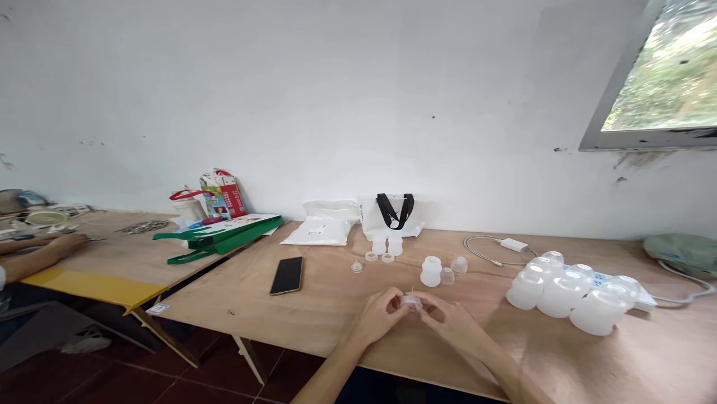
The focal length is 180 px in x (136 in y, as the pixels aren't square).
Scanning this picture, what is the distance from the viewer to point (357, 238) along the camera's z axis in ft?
2.489

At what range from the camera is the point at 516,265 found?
56.2 cm

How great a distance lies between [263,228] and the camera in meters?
0.850

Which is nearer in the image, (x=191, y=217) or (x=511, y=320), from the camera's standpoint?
(x=511, y=320)

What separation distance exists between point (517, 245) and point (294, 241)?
839 millimetres

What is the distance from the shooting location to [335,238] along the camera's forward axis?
69.2 cm

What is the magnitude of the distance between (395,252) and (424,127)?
58.9cm

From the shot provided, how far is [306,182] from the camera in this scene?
86.1 cm

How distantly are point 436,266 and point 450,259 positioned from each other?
0.165 meters

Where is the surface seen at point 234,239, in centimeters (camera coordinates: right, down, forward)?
(-52.5, 19.3, 72.5)

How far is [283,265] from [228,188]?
632 mm

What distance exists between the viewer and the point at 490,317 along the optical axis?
0.392 metres

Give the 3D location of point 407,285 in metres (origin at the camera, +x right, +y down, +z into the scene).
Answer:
(0.122, 0.300, 0.497)

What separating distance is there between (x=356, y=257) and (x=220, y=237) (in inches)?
20.70

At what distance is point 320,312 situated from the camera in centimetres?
42.7

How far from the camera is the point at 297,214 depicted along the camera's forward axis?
0.969 meters

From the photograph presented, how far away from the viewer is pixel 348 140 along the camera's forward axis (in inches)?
27.22

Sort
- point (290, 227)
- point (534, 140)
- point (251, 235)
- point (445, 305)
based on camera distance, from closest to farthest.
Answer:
point (445, 305), point (534, 140), point (251, 235), point (290, 227)

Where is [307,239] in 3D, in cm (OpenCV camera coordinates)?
(-22.3, 18.9, 71.5)

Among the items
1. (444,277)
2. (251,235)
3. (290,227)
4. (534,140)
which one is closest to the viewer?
(444,277)

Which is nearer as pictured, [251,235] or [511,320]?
[511,320]

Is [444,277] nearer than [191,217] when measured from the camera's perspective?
Yes

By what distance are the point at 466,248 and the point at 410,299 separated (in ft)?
1.330
